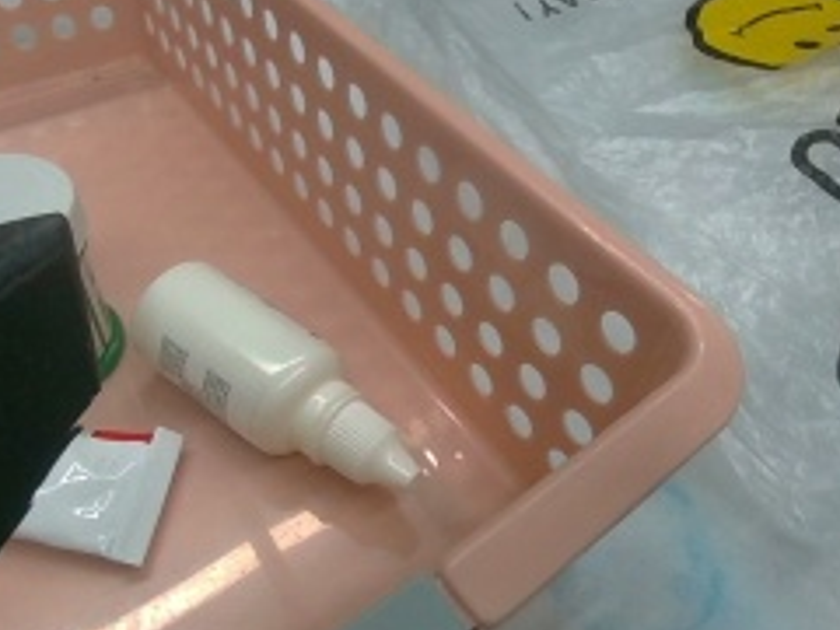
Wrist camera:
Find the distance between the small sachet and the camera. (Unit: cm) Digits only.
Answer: 17.7
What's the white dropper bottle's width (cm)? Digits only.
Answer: 3.0
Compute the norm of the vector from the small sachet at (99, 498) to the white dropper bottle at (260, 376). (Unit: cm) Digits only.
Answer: 4.7
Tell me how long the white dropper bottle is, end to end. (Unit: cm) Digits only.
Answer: 8.3
